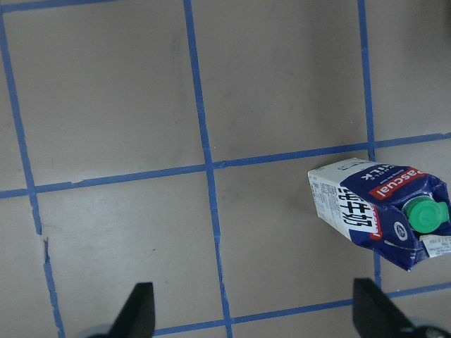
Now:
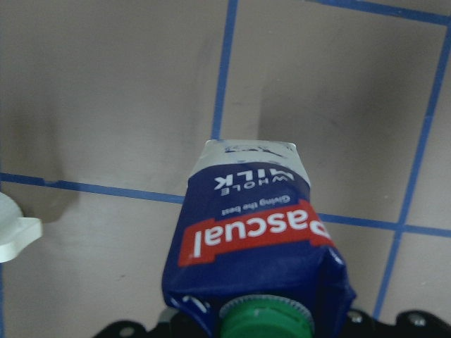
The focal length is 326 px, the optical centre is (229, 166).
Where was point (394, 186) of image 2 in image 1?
[356, 112]
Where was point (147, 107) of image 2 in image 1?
[141, 100]
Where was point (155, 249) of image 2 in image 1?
[177, 218]
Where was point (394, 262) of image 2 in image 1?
hidden
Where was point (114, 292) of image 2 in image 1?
[152, 266]
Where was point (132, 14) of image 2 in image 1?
[111, 31]
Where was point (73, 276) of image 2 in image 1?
[114, 261]
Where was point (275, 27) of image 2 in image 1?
[224, 11]
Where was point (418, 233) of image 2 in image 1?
[388, 146]
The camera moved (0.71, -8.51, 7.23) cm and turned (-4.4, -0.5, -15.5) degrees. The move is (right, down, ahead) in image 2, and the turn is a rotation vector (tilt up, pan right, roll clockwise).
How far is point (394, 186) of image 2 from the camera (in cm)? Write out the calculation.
In image 1: (356, 112)
Lens distortion: small
Corrected for the turn = (356, 112) rotated by (4.4, 0.5, 15.5) degrees = (374, 123)
Shift in y = 123 - 186 = -63 px
Pixels from centre = 123 - 166 = -43 px
Depth = (focal length × move down - pixels from centre × move ahead) / shift = (326 × (-8.51) - (-43) × 7.23) / (-63) = (-2774.26 - (-310.89)) / (-63) = -2463.37 / (-63) = 39.1 cm
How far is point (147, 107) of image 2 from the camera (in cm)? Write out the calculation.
In image 1: (141, 100)
Lens distortion: small
Corrected for the turn = (141, 100) rotated by (4.4, 0.5, 15.5) degrees = (167, 53)
Shift in y = 53 - 107 = -54 px
Pixels from centre = 53 - 166 = -113 px
Depth = (focal length × move down - pixels from centre × move ahead) / shift = (326 × (-8.51) - (-113) × 7.23) / (-54) = (-2774.26 - (-816.99)) / (-54) = -1957.27 / (-54) = 36.2 cm
